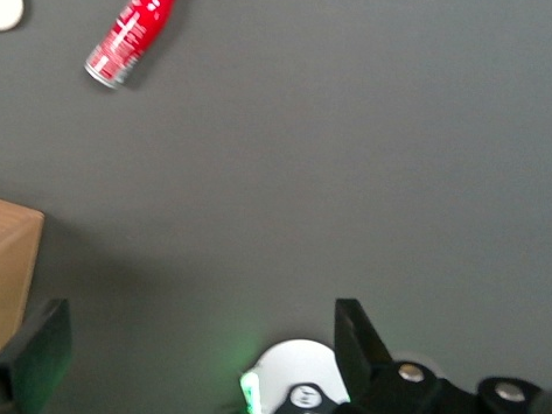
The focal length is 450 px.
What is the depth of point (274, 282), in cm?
69.5
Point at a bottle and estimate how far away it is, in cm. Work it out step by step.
Location: (144, 18)
Opposite edges: (124, 8), (158, 33)
Size in pixels = √((158 − 124)² + (33 − 8)²) = 42 px
Physical size ≈ 5.4 cm
Distance = focal length × physical size ÷ size in pixels = 450 × 5.4 ÷ 42 = 57.9 cm
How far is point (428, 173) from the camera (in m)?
0.66
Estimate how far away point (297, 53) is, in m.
0.62
